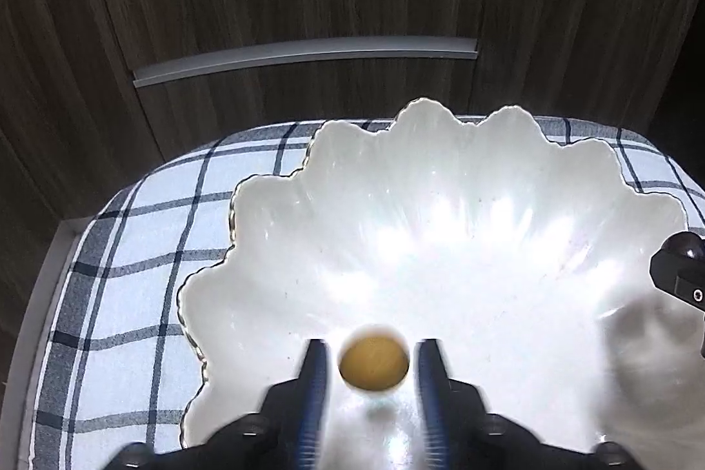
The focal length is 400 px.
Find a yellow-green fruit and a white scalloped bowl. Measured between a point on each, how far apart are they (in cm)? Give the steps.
Yellow-green fruit: pixel (375, 363), depth ≈ 10.9 cm
White scalloped bowl: pixel (511, 246), depth ≈ 24.4 cm
Difference in the image plane ≈ 9.5 cm
Depth difference = 24.4 − 10.9 = 13.5 cm
Straight-line distance = √(difference in the image plane² + depth difference²) = √(9.5² + 13.5²) = 16.5 cm
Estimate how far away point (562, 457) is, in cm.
6.5
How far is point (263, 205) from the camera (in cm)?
19.3
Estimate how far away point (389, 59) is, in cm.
56.9
